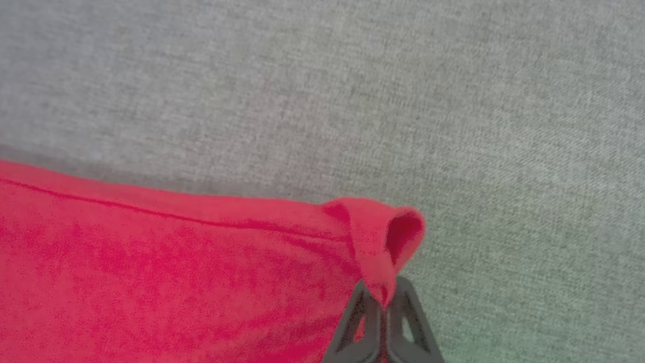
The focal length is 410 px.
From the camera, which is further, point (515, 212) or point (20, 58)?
point (20, 58)

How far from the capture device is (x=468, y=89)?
4.81 inches

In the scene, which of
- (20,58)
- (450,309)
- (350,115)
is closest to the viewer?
(450,309)

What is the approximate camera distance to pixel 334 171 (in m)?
0.121

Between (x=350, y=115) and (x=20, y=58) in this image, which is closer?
(x=350, y=115)

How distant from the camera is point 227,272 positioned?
0.113m

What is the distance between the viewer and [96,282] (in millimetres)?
118

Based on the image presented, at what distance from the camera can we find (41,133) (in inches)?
5.54

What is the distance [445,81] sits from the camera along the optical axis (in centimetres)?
12.4

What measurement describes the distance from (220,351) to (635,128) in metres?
0.132

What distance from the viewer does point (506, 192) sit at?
0.363 feet

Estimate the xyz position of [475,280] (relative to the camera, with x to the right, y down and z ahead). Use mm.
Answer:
(41, 26, 105)

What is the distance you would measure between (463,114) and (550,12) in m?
0.044

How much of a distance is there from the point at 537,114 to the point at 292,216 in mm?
76

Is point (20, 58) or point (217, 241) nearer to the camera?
point (217, 241)

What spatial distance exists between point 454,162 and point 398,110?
0.022 metres

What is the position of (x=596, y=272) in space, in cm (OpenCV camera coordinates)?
(7.4, 2.4, 10.1)

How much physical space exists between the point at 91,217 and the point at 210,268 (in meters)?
0.037

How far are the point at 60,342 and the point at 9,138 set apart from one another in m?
0.068

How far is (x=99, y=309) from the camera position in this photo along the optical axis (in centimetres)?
11.6

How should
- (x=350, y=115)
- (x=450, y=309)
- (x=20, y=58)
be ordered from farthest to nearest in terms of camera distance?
(x=20, y=58) → (x=350, y=115) → (x=450, y=309)

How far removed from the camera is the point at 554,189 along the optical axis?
0.357 ft

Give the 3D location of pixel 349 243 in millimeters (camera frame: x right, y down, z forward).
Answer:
(7, 16, 107)
